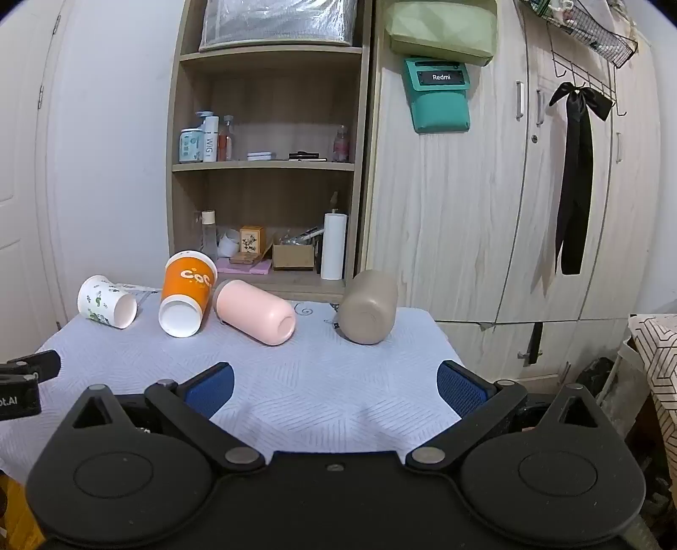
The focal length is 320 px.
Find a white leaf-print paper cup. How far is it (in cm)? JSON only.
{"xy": [104, 302], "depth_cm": 35.4}
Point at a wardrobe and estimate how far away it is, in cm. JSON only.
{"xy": [459, 218], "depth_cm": 67.5}
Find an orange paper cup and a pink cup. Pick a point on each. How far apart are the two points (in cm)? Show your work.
Orange paper cup: pixel (189, 270), depth ≈ 42.2 cm
Pink cup: pixel (252, 310), depth ≈ 38.1 cm
Gap in the image plane ≈ 12.1 cm
Depth gap = 42.2 - 38.1 = 4.1 cm
Distance = sqrt(gap in the image plane^2 + depth gap^2) = sqrt(12.1^2 + 4.1^2) = 12.8 cm
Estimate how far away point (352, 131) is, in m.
0.77
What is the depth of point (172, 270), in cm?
42.0
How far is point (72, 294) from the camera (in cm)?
113.9
